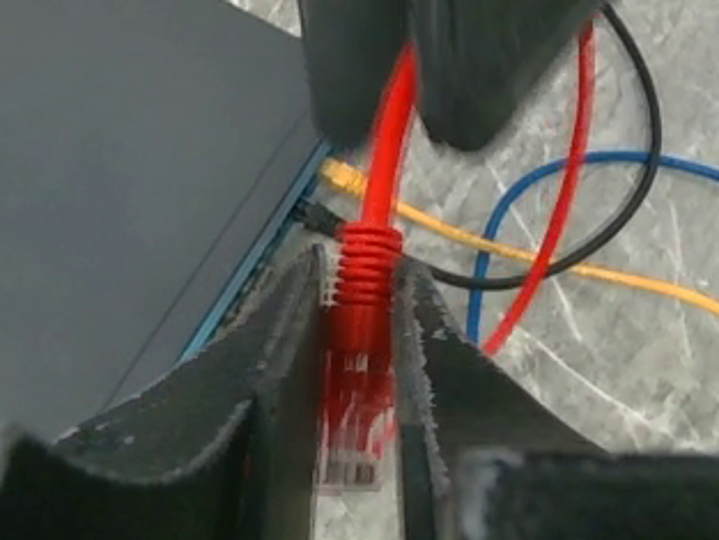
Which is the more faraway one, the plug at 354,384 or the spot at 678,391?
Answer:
It would be the spot at 678,391.
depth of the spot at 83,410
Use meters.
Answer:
About 0.401 meters from the camera.
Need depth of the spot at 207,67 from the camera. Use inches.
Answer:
I'd say 18.5 inches.
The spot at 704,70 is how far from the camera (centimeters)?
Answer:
The spot at 704,70 sits about 55.9 centimeters away.
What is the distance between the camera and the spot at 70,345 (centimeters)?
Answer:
About 41.0 centimeters.
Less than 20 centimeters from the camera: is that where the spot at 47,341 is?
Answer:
no
